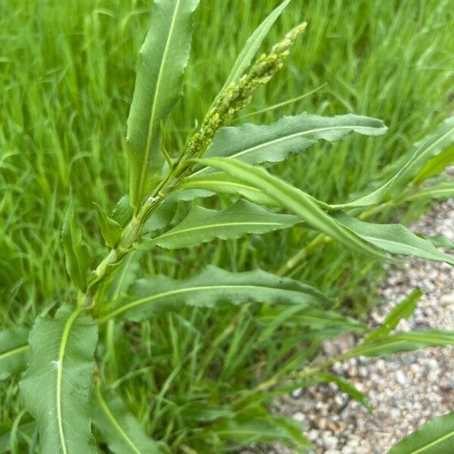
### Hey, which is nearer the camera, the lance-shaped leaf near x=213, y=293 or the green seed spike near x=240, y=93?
the green seed spike

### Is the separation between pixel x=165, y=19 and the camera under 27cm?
no

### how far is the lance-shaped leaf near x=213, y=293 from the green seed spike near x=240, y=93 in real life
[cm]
17.2cm

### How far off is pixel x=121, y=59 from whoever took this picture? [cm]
77.5cm

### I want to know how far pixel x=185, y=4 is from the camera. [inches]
18.4in

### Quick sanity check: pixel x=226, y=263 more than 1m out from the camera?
no

